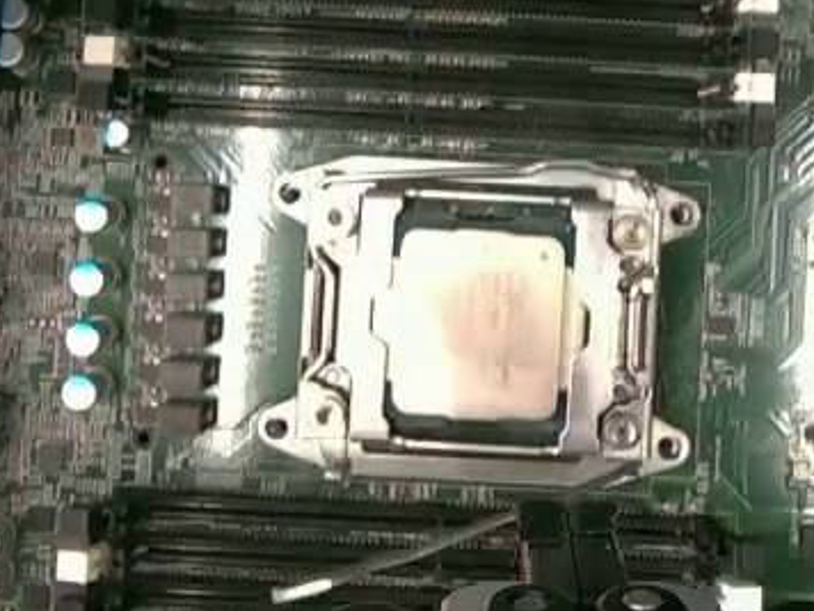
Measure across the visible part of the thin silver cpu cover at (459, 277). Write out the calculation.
Physical size ≈ 7.6 cm
Opposite edges: (449, 483), (465, 161)
Size in the image = √((465 - 449)² + (483 - 161)²) = 322 px
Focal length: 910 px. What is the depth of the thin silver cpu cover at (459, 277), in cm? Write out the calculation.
Distance = focal length · physical size / size in the image = 910 · 7.6 / 322 = 21.5 cm
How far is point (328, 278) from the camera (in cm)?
21.2
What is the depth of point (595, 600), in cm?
11.9
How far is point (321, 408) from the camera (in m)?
0.211
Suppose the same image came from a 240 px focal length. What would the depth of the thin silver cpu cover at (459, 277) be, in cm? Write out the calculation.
Distance = focal length · physical size / size in the image = 240 · 7.6 / 322 = 5.7 cm
